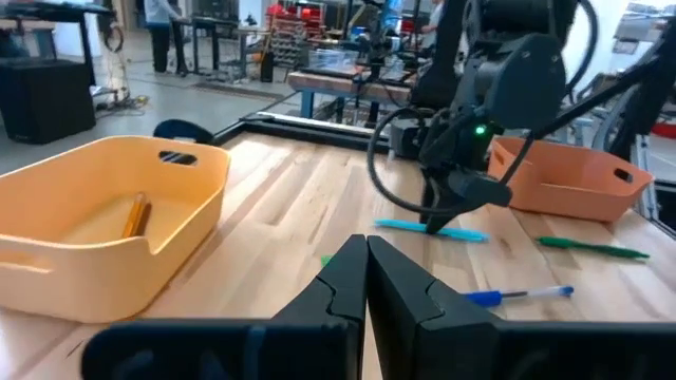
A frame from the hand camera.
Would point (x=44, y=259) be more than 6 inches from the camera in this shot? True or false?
true
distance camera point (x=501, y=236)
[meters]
It's 0.434 meters away.
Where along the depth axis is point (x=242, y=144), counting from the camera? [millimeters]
About 637 millimeters from the camera.
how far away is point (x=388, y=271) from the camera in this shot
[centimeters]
Close to 7.8 centimeters.
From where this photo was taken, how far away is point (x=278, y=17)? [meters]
Roughly 4.859 meters from the viewpoint.
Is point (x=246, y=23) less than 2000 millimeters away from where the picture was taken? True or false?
false
